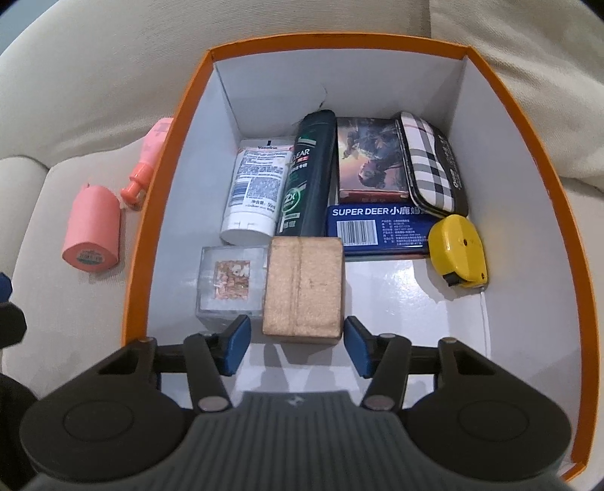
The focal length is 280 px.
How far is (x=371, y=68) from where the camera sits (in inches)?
6.96

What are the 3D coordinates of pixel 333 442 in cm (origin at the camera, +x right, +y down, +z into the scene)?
(0.5, 3.5, 4.6)

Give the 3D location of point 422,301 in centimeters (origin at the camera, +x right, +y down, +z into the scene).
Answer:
(8.3, 3.0, 19.2)

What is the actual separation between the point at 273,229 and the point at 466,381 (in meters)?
0.166

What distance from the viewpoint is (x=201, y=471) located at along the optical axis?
0.037 m

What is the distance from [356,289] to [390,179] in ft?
0.286

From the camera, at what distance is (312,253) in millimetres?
150

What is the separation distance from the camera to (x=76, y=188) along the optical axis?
24.3 cm

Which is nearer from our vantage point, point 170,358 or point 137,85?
point 170,358

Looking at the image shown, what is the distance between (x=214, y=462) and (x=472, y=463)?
4.8 centimetres

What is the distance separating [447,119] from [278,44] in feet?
0.531

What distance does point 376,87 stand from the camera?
0.193 meters

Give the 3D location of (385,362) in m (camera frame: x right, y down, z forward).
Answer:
(0.023, 0.030, 0.077)

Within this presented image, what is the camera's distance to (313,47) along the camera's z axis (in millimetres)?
160

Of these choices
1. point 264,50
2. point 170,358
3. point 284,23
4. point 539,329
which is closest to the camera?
point 170,358

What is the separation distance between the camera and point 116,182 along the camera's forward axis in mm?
242

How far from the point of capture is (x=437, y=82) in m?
0.182

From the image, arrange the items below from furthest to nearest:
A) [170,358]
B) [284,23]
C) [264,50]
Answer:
[284,23]
[264,50]
[170,358]

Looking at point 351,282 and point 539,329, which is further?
point 351,282

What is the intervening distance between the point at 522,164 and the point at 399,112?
125 mm

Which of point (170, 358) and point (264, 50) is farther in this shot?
point (264, 50)

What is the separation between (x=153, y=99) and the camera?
0.847 feet

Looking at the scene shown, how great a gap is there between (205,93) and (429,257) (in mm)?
204
